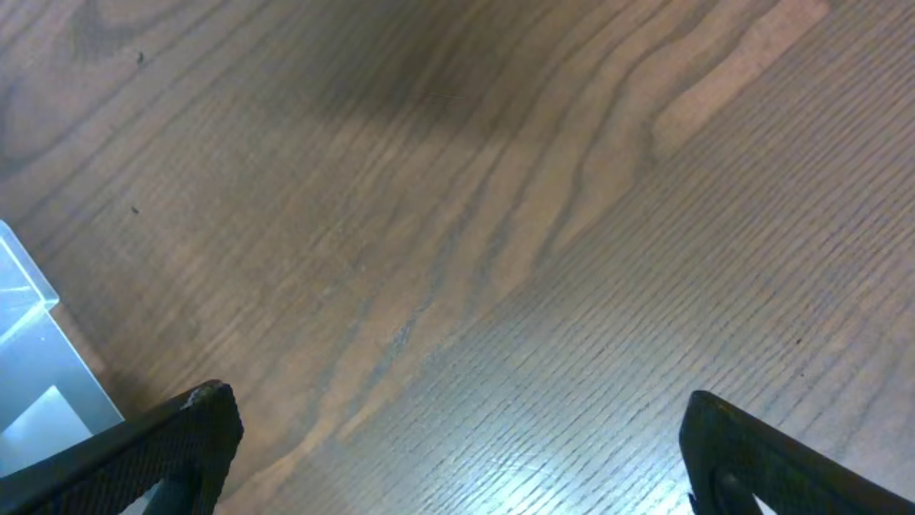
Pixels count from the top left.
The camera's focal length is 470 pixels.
Sideways adjustment for the container seen at (29, 356) (metres)? Return JSON. Positive means right.
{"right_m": -0.257}
How far must the end effector move forward until its tips are level with the container seen at (29, 356) (metres)? Return JSON.
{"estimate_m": 0.153}
